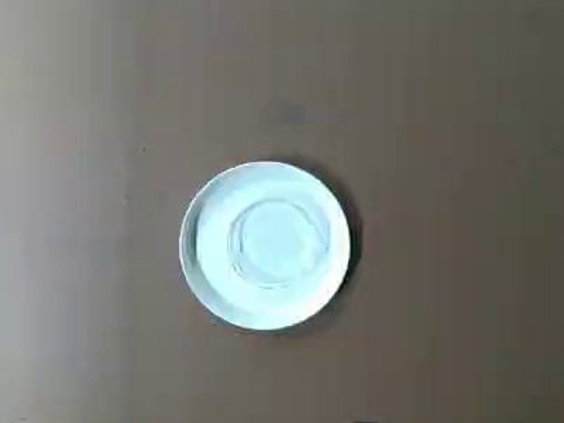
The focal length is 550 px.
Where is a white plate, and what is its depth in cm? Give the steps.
Pixel: (262, 229)
Endpoints: (205, 305), (325, 185)
Size in the image = √((325 - 205)² + (305 - 185)²) = 170 px
True size ≈ 18.5 cm
Distance = focal length × true size / size in the image = 550 × 18.5 / 170 = 59.9 cm
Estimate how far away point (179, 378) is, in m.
0.636
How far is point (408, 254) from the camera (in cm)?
60.7
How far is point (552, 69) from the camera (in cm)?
57.4
